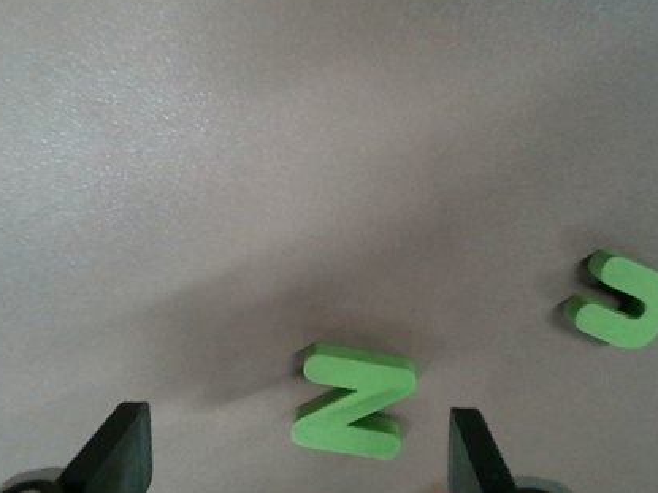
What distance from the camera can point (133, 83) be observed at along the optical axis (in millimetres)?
157

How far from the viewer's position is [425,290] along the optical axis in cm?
17.4

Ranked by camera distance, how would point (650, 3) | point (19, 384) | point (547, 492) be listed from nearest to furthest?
1. point (547, 492)
2. point (650, 3)
3. point (19, 384)

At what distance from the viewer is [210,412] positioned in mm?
185

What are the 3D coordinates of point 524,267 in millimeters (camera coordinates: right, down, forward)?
(55, 6, 172)

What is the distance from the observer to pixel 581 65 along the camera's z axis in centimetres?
15.7

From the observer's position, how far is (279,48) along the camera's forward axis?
0.155 meters

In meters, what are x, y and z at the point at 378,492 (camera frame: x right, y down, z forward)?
(0.015, 0.076, 0.193)

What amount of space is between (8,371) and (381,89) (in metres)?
0.133

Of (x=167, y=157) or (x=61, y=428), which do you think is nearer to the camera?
(x=167, y=157)

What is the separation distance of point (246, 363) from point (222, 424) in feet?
0.069

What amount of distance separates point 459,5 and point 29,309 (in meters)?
0.143

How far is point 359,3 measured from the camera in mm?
152

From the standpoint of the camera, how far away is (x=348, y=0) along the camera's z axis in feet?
0.498

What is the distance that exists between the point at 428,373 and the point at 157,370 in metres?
0.079

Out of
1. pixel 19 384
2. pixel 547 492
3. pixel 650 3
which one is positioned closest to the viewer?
pixel 547 492

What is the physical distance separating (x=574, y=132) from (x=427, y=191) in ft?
0.139

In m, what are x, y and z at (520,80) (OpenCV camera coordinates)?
(0.050, -0.044, 0.158)

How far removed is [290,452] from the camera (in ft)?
0.619

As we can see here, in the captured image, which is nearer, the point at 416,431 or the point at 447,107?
the point at 447,107

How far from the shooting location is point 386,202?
16.7cm

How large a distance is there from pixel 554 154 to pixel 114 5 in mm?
121

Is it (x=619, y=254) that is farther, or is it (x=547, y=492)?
(x=619, y=254)
